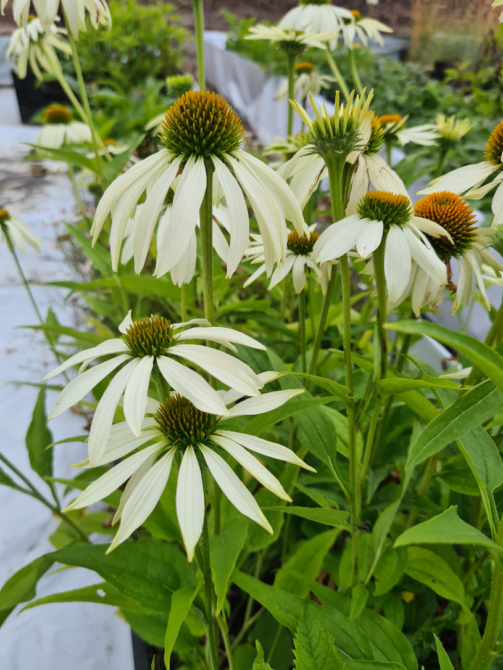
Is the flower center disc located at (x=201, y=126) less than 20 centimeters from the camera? No.
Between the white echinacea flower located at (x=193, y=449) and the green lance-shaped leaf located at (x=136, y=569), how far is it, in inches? About 3.9 inches.
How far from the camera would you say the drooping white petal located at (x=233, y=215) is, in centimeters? About 27.0 centimeters.
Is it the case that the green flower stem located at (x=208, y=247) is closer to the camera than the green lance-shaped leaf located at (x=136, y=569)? Yes.
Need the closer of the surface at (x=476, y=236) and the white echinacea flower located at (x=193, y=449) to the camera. The white echinacea flower located at (x=193, y=449).
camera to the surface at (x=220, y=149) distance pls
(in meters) About 0.287 meters.
